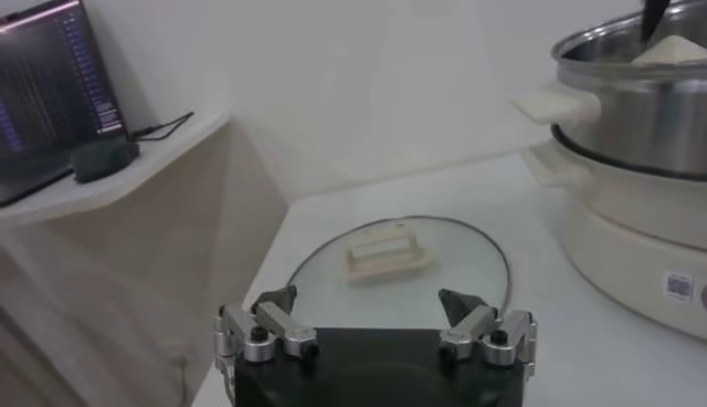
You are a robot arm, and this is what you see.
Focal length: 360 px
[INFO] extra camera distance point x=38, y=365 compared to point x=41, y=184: 63.2 cm
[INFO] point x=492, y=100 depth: 62.0 cm
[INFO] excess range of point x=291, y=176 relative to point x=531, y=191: 19.7 cm
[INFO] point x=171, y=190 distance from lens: 77.7 cm
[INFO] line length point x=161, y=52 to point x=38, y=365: 112.0 cm
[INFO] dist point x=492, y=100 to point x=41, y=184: 69.6 cm
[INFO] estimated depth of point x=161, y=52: 64.2 cm
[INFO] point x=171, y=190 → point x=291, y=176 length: 27.0 cm
